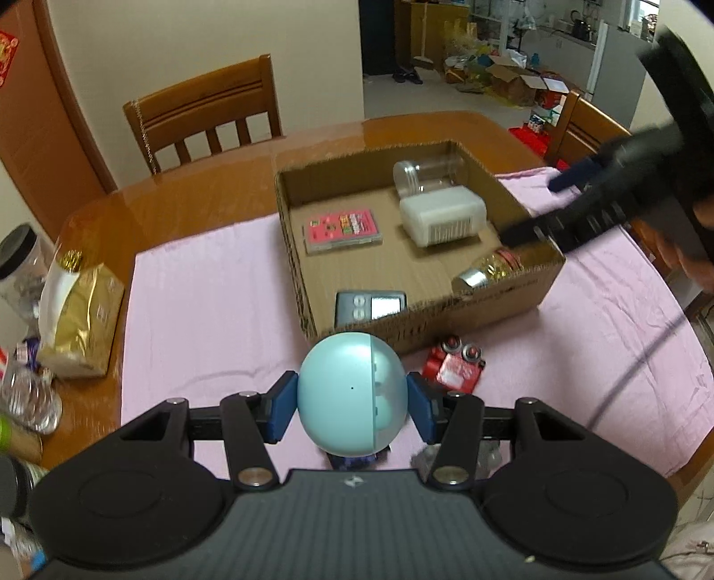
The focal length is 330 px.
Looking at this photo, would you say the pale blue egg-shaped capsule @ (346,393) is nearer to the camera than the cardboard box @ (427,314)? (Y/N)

Y

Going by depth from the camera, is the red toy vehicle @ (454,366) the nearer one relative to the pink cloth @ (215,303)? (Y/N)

Y

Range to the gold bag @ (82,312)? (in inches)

I'd say 11.4 in.

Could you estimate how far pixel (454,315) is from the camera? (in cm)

Depth: 27.4 cm.

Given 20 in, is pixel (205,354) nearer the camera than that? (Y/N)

Y

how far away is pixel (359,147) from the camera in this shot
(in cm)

54.0 cm, roughly.

